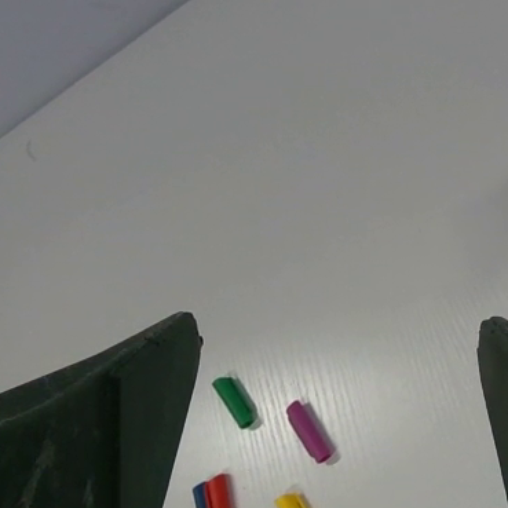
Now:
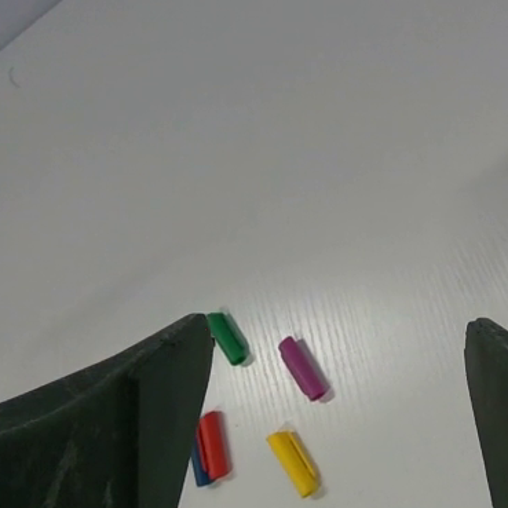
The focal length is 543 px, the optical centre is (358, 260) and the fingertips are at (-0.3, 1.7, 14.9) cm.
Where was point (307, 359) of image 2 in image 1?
[313, 422]
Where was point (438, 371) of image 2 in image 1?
[439, 433]
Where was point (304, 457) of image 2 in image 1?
out of view
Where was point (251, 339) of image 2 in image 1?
[259, 402]
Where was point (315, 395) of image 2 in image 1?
[322, 458]
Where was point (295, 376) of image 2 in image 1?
[302, 439]
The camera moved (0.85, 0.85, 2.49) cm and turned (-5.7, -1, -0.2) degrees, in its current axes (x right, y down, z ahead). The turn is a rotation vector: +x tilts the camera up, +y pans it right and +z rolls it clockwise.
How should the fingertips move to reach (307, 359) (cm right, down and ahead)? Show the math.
Same point in image 1: (313, 422)
Lens distortion: small
Corrected for the turn = (313, 422) rotated by (5.7, 1, 0.2) degrees = (323, 364)
Disparity in x = 323 - 307 = 16 px
Pixels from centre = 323 - 358 = -35 px
Depth = (focal length * move right - pixels from centre * move ahead) / disparity = (543 * 0.85 - (-35) * 2.49) / 16 = (461.55 - (-87.15)) / 16 = 548.7 / 16 = 34.3 cm
Right of the camera = (x - centre x) * depth / focal length = (307 - 358) * 34.3 / 543 = -3.2 cm
Down from the camera = (y - centre y) * depth / focal length = (359 - 260) * 34.3 / 543 = 6.3 cm
Offset = (right, down, depth) - fingertips = (-3.2, 6.3, 34.3) - (-0.3, 1.7, 14.9) = (-2.9, 4.6, 19.4) cm
Between the fingers? no
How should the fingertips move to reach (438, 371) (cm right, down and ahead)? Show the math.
Same point in image 1: (439, 433)
Lens distortion: small
Corrected for the turn = (439, 433) rotated by (5.7, 1, 0.2) degrees = (446, 376)
Disparity in x = 446 - 438 = 8 px, too small to triangulate
Depth by eye: about 29.9 cm
Right of the camera = (x - centre x) * depth / focal length = (438 - 358) * 29.9 / 543 = 4.4 cm
Down from the camera = (y - centre y) * depth / focal length = (371 - 260) * 29.9 / 543 = 6.1 cm
Offset = (right, down, depth) - fingertips = (4.4, 6.1, 29.9) - (-0.3, 1.7, 14.9) = (4.7, 4.4, 15.0) cm
Between the fingers? no
